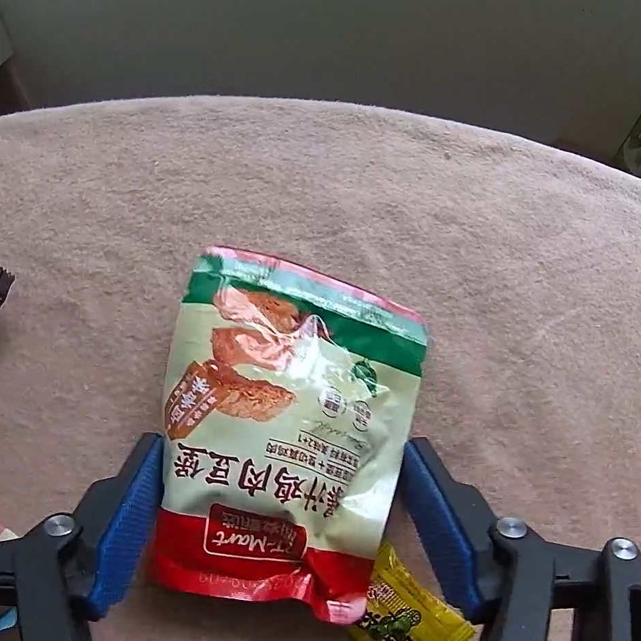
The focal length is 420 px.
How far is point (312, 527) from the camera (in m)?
0.094
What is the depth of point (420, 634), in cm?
8.8
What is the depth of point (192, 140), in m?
0.174
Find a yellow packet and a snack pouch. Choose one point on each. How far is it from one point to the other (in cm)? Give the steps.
Yellow packet: pixel (409, 632), depth ~ 8.9 cm
Snack pouch: pixel (291, 385), depth ~ 10.0 cm
Offset across the image ~ 7.5 cm
Depth offset = 10.0 - 8.9 = 1.1 cm
Straight-line distance = sqrt(offset across the image**2 + depth offset**2) = sqrt(7.5**2 + 1.1**2) = 7.6 cm
